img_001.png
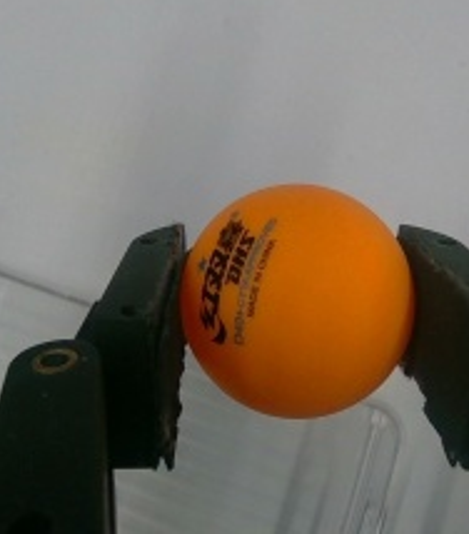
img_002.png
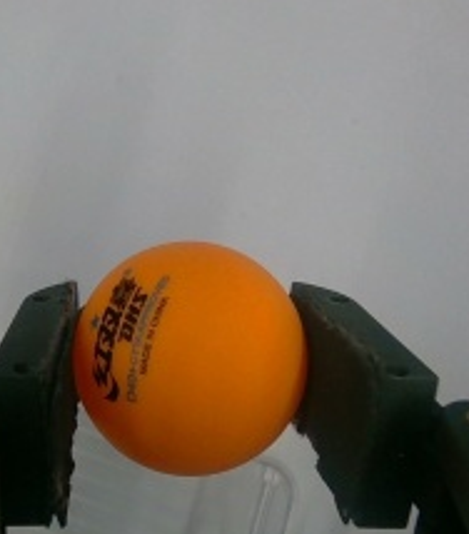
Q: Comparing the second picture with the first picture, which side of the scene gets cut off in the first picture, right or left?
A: Right
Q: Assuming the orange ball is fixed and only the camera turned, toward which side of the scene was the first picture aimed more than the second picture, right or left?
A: Left
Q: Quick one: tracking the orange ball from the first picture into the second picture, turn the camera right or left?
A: Left
